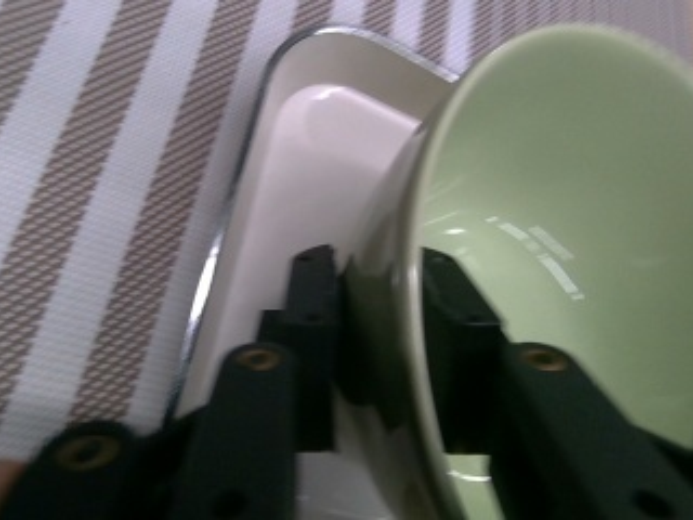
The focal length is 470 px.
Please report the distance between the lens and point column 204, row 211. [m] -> 0.123
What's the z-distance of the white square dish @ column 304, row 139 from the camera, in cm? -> 14.1
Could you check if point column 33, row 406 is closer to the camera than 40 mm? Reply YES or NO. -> NO
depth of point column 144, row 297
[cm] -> 11.1
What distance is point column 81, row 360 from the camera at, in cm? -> 10.2
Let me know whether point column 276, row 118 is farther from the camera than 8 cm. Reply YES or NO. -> YES
